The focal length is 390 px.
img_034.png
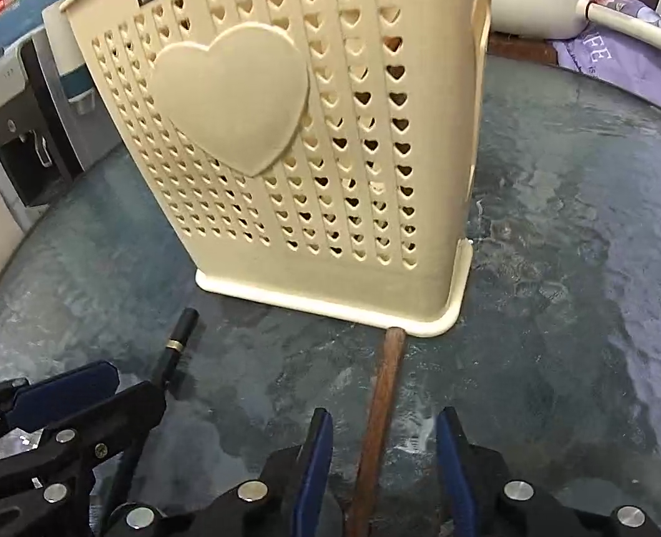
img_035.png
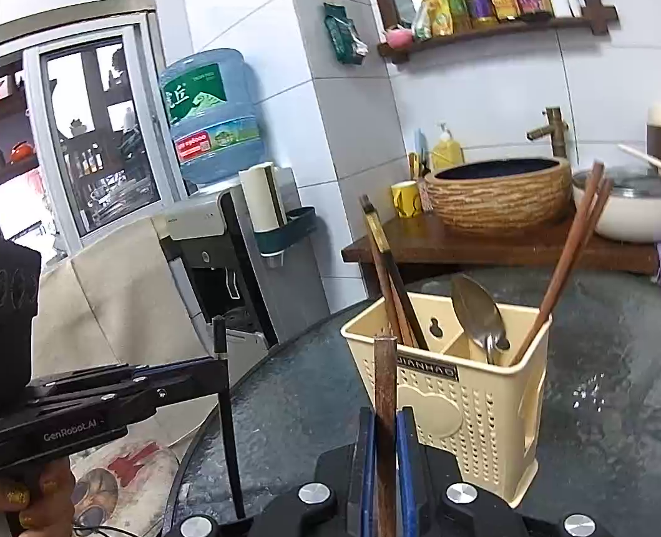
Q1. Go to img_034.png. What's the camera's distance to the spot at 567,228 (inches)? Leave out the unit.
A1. 7.3

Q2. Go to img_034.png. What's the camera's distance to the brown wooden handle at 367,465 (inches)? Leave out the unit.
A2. 4.7

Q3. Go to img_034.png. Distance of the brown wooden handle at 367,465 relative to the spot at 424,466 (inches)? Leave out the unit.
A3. 0.8

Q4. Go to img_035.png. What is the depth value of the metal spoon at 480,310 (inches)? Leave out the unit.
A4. 10.4

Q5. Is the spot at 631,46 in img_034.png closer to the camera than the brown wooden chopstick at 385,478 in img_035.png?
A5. No

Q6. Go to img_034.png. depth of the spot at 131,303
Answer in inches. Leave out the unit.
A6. 8.1

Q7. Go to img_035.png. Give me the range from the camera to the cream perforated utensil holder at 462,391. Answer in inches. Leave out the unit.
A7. 8.8

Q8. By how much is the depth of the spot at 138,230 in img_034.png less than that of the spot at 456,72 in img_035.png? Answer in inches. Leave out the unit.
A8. 33.1

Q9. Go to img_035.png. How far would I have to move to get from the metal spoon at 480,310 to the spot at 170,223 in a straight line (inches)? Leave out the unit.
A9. 43.2

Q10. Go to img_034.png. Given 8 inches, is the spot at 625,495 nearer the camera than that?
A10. Yes

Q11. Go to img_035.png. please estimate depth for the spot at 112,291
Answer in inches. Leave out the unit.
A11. 41.5

